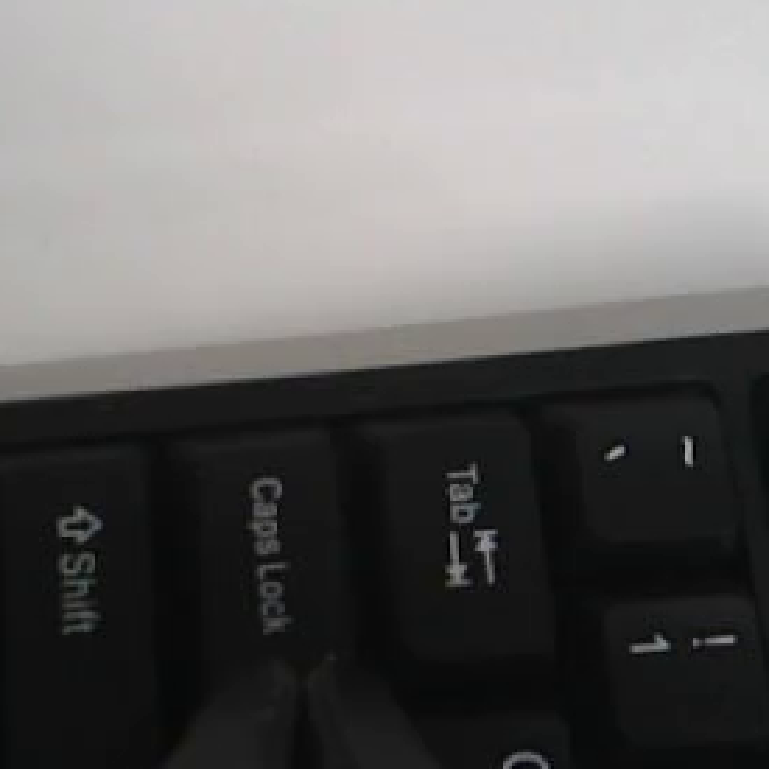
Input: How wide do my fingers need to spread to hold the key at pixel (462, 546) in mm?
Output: Just about 16 mm.
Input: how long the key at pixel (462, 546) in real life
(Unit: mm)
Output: Maybe 24 mm.
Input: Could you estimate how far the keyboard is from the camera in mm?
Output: It's 131 mm away.
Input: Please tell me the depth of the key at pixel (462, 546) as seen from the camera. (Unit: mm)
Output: 134 mm, roughly.
